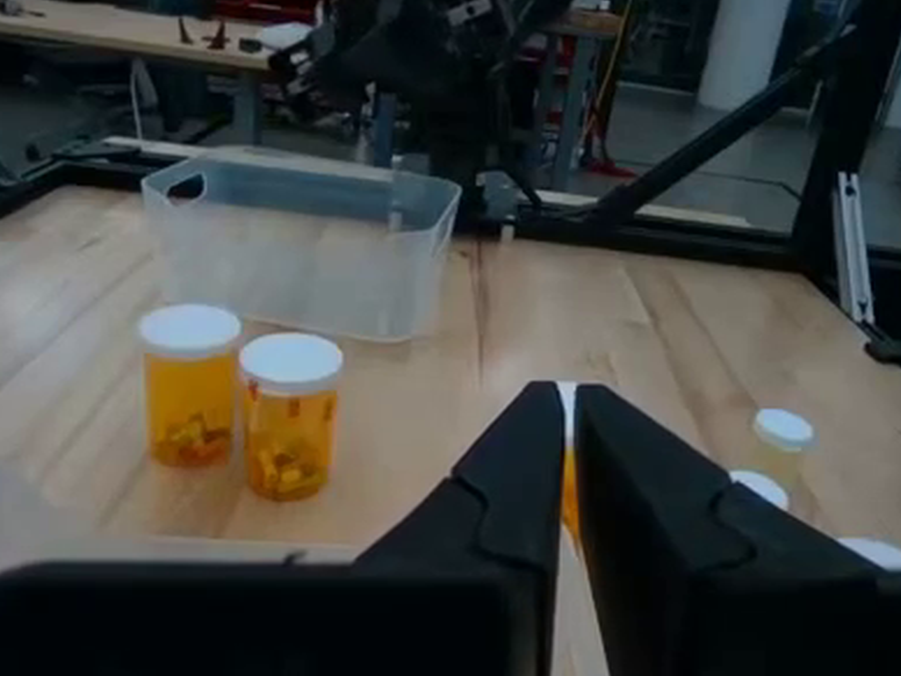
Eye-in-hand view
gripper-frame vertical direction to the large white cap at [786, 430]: down
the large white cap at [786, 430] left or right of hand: right
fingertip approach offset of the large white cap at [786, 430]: 22.0 cm
